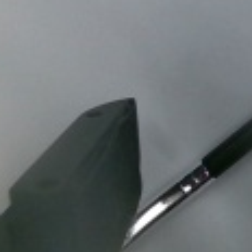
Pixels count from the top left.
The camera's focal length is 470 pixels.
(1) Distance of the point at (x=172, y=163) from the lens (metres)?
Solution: approximately 0.120m
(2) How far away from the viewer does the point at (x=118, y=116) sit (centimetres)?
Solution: approximately 9.1cm
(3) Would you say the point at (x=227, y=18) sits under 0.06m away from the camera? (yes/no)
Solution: no
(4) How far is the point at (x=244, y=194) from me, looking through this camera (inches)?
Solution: approximately 4.5in
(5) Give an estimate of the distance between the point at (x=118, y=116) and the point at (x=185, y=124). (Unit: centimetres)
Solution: approximately 3.2cm
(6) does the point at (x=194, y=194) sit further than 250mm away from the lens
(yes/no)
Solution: no
